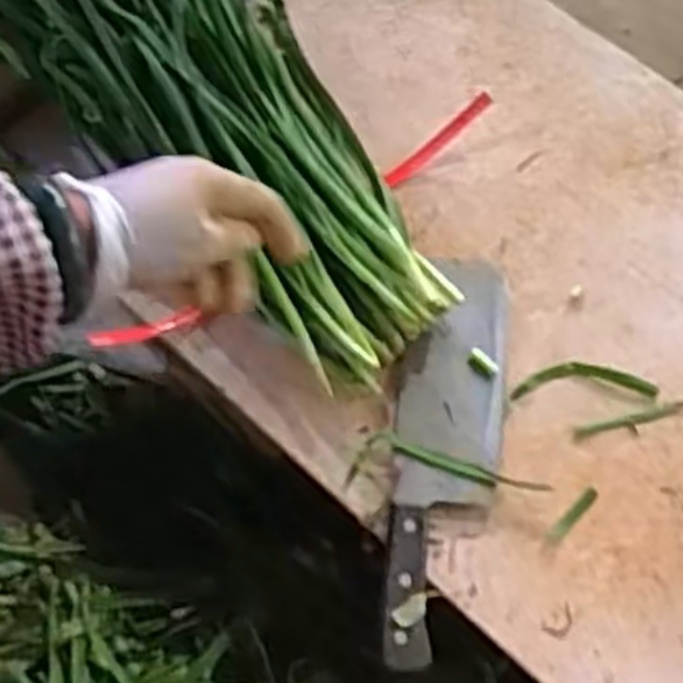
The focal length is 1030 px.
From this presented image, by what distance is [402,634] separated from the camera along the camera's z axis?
0.61m

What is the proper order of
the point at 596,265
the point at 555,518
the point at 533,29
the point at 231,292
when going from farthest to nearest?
the point at 533,29, the point at 596,265, the point at 555,518, the point at 231,292

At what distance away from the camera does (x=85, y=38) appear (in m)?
0.72

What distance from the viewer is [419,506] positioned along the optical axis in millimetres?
641

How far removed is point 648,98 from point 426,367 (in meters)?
0.28

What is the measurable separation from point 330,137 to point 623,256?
0.23 m

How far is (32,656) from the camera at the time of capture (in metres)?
0.71

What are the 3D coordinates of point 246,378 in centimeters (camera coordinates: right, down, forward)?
(-6.2, 2.3, 68.6)

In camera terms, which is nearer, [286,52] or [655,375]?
[655,375]

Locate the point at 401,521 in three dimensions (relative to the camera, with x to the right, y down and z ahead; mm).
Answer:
(37, 107, 630)

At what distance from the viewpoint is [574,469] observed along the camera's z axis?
656mm

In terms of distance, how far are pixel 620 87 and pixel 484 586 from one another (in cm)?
38.3

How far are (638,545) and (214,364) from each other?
29.4cm

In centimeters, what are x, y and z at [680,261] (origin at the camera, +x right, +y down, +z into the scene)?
(24.0, -5.6, 71.0)

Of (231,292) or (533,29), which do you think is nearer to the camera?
(231,292)

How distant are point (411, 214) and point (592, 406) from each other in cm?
18.6

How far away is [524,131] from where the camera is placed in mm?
757

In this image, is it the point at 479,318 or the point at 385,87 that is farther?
the point at 385,87

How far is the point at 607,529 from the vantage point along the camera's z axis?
640 mm

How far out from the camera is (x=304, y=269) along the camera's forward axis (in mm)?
668

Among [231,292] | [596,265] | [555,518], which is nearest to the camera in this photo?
[231,292]

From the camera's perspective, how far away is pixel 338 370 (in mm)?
683

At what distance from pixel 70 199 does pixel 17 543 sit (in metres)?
0.36
